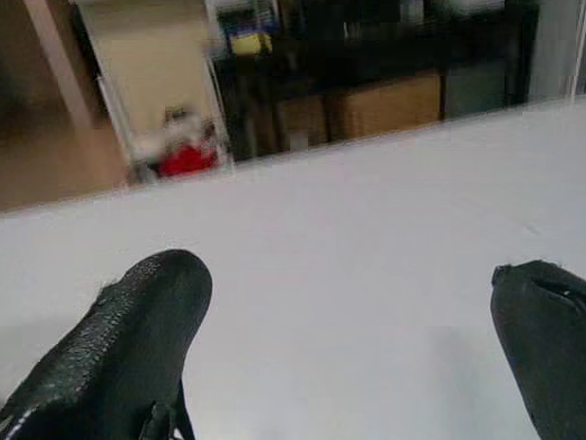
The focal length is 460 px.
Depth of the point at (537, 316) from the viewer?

Looks like 8.2 centimeters.

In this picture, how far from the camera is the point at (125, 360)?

I'd estimate 6.6 centimeters.

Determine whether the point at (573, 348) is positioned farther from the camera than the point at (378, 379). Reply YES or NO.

NO.

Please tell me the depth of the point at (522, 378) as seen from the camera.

Its depth is about 8.8 centimeters.

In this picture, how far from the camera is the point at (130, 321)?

The depth is 7.0 centimeters.

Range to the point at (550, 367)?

About 7.7 centimeters.

